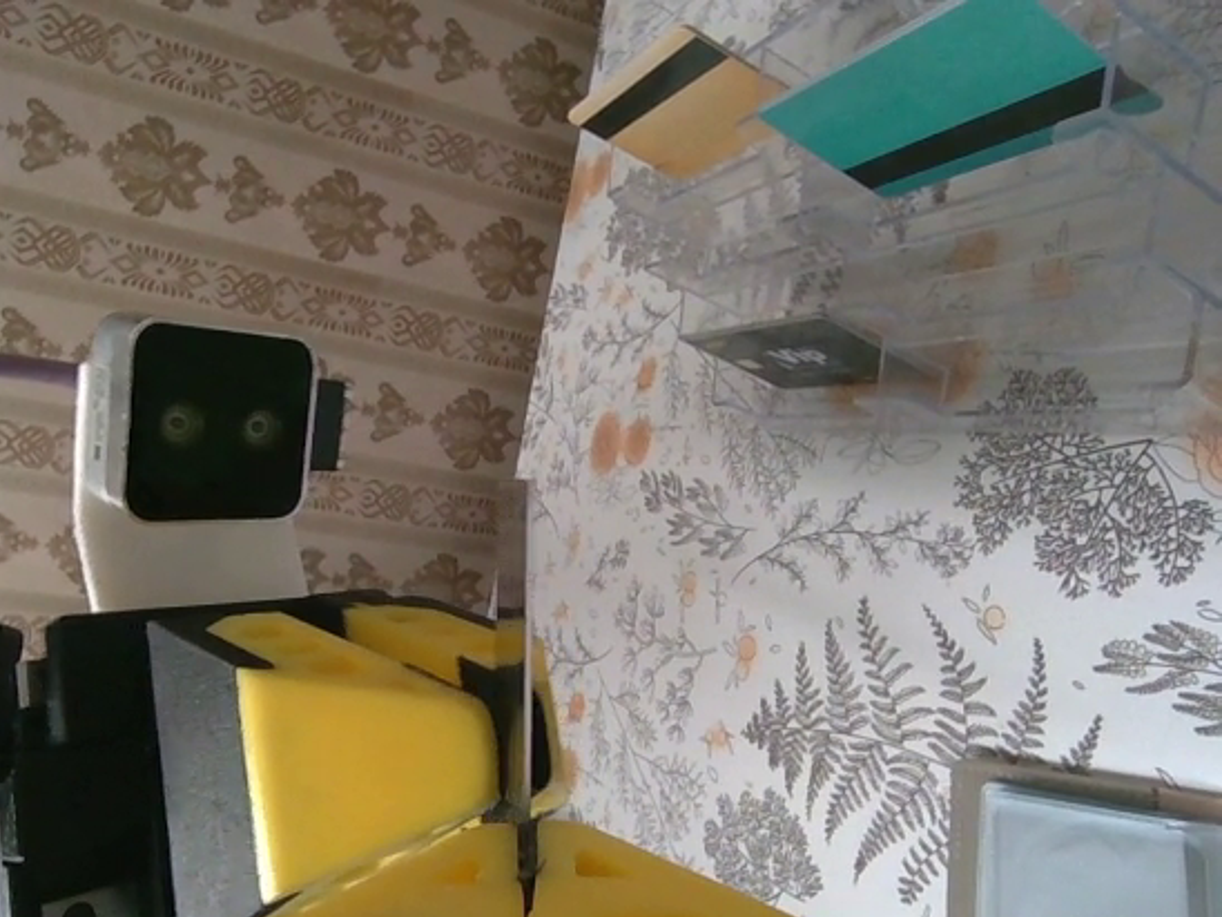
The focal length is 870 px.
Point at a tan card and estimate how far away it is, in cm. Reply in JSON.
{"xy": [676, 101], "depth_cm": 29.8}
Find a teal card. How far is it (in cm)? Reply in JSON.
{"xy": [944, 90], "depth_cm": 21.6}
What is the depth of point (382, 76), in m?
0.657
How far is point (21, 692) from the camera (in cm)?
17.1
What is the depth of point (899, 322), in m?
0.294
